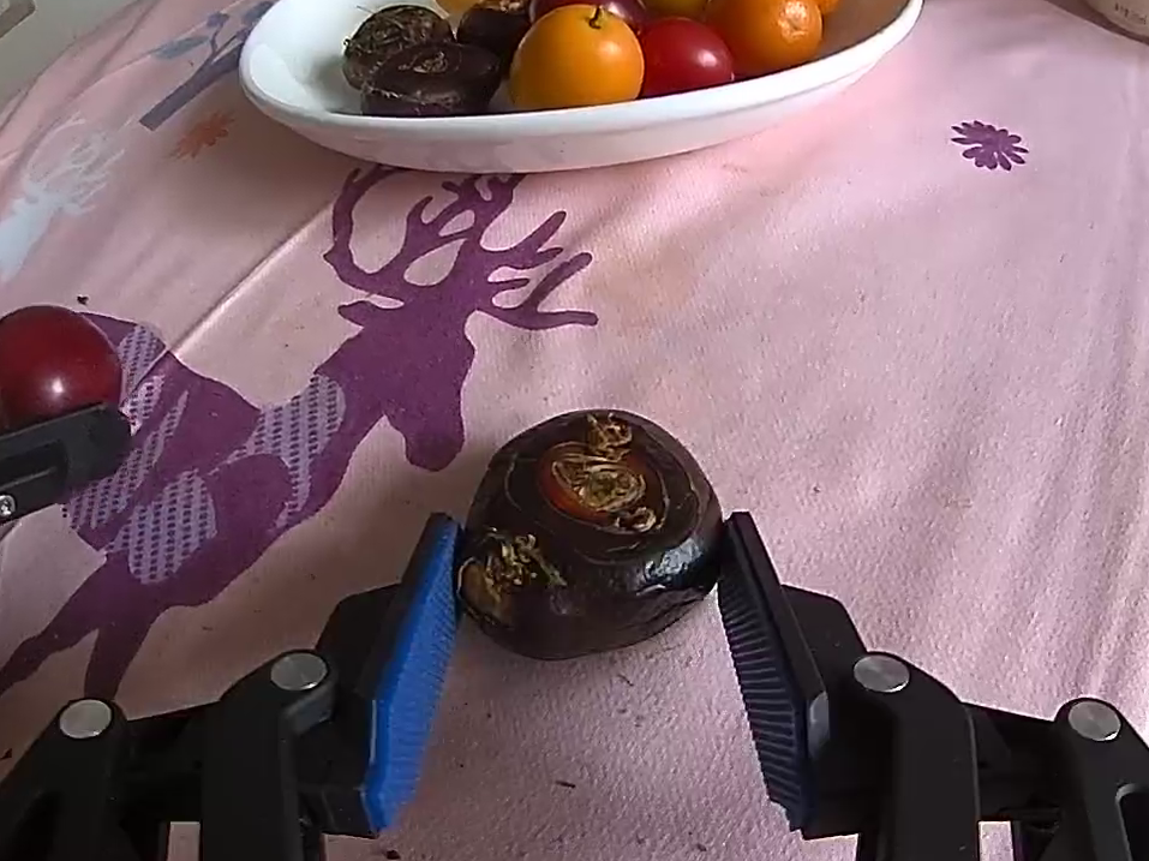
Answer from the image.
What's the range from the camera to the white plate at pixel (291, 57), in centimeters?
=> Maybe 26 cm.
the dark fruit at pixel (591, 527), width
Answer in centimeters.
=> 4 cm
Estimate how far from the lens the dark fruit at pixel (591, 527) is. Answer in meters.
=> Roughly 0.11 m.
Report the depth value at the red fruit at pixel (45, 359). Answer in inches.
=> Roughly 5 in.
